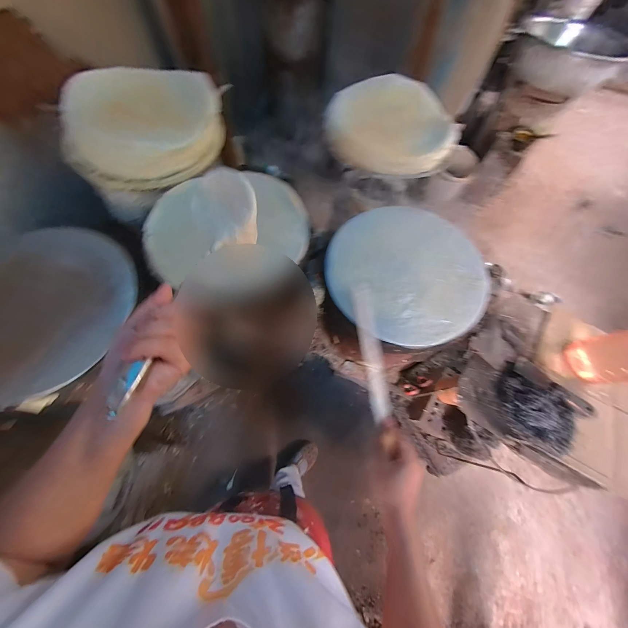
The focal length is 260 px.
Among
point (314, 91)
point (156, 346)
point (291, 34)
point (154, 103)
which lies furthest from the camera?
point (314, 91)

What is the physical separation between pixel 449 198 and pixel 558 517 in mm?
1736

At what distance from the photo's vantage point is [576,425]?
0.628m

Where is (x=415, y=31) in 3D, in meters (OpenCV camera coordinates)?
(0.460, -1.275, 1.190)

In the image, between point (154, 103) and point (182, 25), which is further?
point (182, 25)

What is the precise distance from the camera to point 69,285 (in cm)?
59.0

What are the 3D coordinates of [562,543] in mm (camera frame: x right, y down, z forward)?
(1068, 986, 1134)

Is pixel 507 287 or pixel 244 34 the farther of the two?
pixel 244 34

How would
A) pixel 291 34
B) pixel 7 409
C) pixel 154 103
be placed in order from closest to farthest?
pixel 7 409 → pixel 154 103 → pixel 291 34

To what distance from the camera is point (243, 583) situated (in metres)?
0.226

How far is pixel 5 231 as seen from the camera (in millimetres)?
853

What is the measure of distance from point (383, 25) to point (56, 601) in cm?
195.0

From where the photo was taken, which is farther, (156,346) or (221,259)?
(221,259)

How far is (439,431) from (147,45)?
2049mm

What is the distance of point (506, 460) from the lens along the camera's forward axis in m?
1.247

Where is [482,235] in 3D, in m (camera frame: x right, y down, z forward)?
(1.114, -0.522, 1.743)

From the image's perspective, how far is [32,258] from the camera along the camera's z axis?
58.6 cm

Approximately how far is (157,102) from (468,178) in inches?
68.16

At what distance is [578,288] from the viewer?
1809 mm

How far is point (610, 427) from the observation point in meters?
0.612

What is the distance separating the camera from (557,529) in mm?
1155

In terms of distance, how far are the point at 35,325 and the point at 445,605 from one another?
5.510 feet

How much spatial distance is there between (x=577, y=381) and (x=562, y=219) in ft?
6.444
